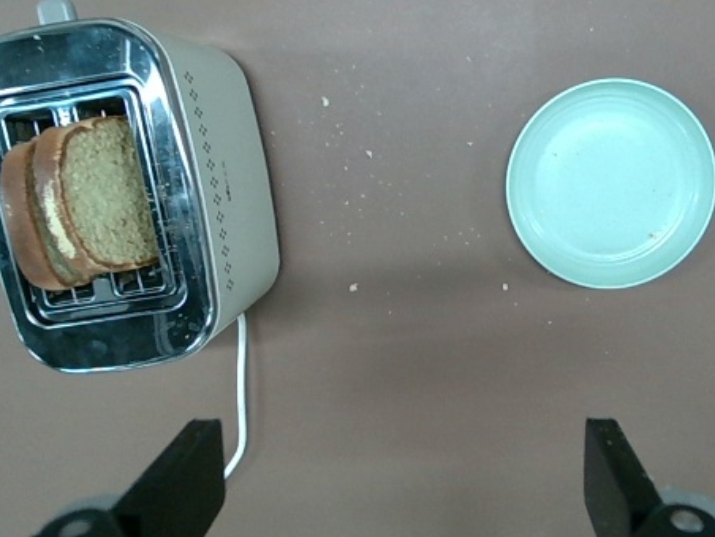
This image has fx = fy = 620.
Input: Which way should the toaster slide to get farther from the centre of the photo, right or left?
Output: left
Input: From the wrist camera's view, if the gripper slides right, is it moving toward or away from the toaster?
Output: away from
